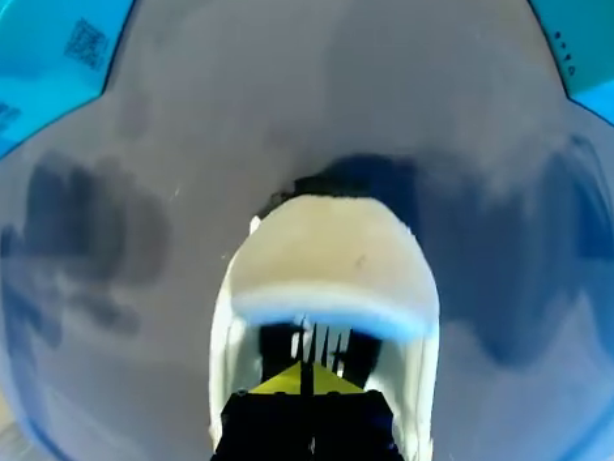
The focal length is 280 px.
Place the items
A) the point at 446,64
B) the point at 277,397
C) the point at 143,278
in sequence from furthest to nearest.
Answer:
the point at 143,278 → the point at 446,64 → the point at 277,397

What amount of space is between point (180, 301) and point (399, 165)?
17.0 cm

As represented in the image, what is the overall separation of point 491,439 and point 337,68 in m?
0.34

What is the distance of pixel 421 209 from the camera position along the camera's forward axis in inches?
6.24

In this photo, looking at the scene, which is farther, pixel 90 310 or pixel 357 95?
pixel 90 310

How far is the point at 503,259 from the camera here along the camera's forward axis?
0.15 metres

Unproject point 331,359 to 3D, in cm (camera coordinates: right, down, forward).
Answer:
(1.2, 6.3, 12.3)

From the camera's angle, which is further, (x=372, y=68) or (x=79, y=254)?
(x=79, y=254)

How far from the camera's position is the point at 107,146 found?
0.17 meters

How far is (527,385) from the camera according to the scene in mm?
156

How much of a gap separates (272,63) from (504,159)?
0.559 feet

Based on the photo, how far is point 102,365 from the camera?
188 millimetres

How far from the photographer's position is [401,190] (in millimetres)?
159

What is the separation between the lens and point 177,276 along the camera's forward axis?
174 millimetres

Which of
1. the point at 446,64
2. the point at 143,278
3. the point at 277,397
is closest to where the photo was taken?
the point at 277,397

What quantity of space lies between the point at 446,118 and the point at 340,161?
0.08m

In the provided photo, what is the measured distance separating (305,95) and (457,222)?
4.91 inches

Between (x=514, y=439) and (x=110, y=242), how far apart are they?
16.75 inches

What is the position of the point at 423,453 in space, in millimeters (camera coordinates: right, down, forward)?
(46, 84, 72)

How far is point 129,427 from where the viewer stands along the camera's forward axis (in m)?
0.19

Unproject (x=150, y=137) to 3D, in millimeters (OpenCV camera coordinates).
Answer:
(-113, -71, 170)

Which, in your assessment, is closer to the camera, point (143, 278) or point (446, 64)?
point (446, 64)

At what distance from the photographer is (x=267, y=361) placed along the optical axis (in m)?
0.12
